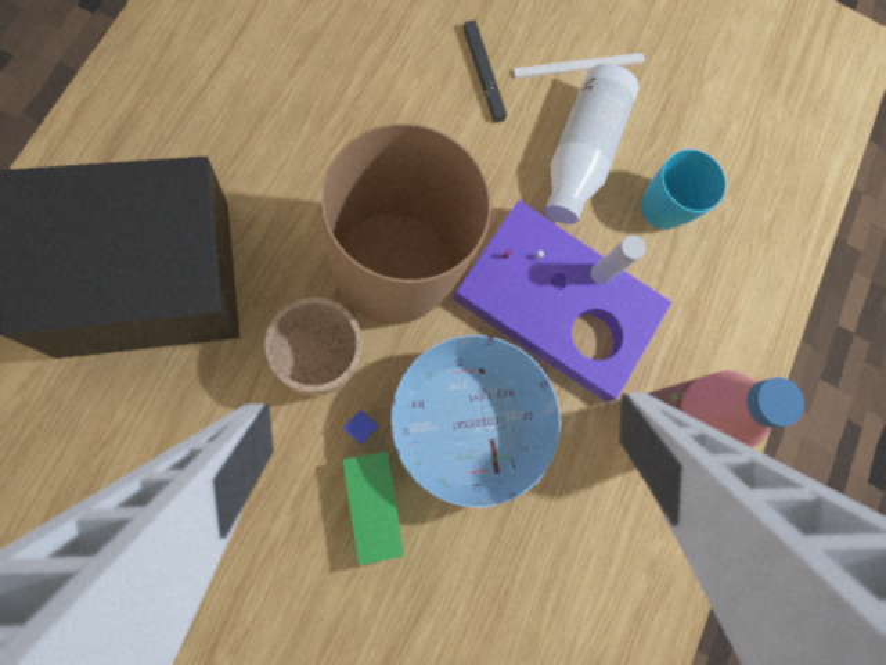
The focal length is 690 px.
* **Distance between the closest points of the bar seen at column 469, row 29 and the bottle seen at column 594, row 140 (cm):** 5
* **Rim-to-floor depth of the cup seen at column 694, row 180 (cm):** 6
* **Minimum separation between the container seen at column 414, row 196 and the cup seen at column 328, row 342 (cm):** 1
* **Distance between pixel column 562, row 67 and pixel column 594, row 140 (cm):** 11
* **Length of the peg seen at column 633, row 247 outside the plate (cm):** 7
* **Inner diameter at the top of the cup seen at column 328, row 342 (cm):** 6
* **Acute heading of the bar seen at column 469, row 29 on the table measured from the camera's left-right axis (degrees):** 73
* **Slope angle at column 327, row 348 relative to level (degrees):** 0
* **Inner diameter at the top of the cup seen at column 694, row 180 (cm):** 5
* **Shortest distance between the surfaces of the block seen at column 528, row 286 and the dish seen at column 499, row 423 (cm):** 2
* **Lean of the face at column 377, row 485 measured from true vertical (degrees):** 90
